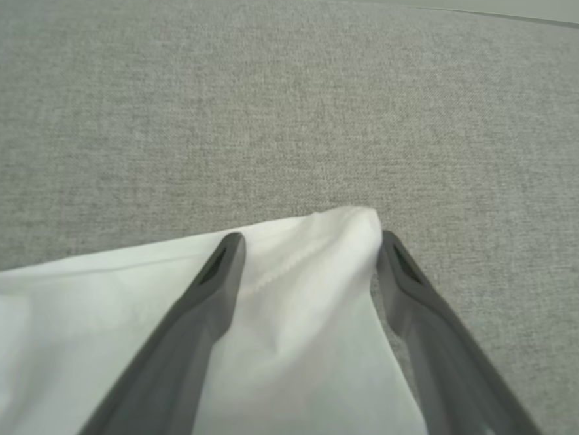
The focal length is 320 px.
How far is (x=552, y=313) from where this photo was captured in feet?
0.38

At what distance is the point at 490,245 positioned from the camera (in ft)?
0.39

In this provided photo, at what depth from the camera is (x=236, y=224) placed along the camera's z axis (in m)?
0.10

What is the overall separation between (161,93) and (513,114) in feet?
0.47

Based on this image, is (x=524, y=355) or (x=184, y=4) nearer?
(x=524, y=355)

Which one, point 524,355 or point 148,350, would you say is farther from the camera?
point 524,355

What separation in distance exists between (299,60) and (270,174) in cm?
5.3

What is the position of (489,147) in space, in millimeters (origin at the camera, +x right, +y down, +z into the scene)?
(82, -28, 129)

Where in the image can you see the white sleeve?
(301, 346)

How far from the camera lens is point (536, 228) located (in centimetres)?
12.3

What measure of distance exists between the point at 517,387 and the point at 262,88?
140 mm

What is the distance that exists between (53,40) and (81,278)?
0.09m

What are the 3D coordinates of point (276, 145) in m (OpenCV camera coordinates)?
(-0.005, -0.025, 0.114)

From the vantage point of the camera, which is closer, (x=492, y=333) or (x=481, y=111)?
(x=492, y=333)

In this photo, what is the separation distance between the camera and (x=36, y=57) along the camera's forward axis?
114 millimetres

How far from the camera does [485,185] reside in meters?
0.12

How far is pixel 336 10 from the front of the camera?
0.15 m

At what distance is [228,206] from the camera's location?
10.6 centimetres
